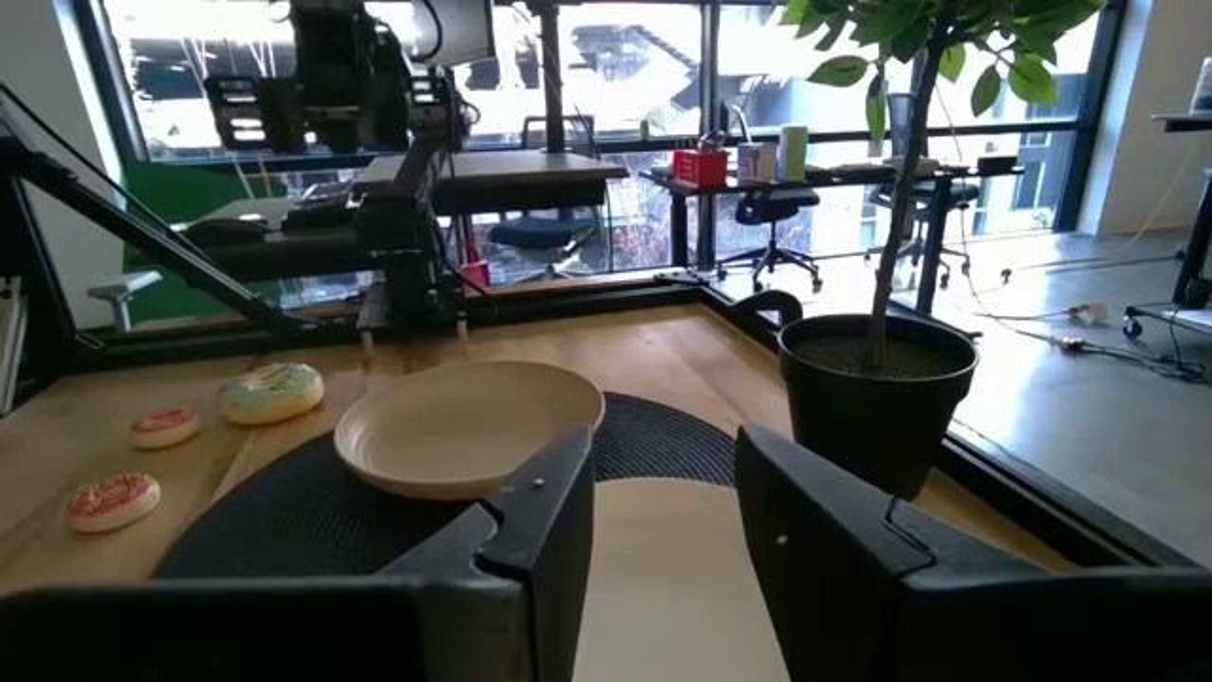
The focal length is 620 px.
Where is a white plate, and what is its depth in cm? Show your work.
Location: (436, 436)
Opposite edges: (338, 449), (602, 411)
Apparent size = sqrt((602 - 338)^2 + (449 - 411)^2) = 267 px
Real size ≈ 18.9 cm
Distance from the camera = focal length * real size / apparent size = 620 * 18.9 / 267 = 43.9 cm
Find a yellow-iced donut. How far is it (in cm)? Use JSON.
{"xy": [271, 394], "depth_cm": 52.2}
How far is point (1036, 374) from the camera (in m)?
2.500
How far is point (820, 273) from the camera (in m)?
3.639
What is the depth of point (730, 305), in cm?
74.3
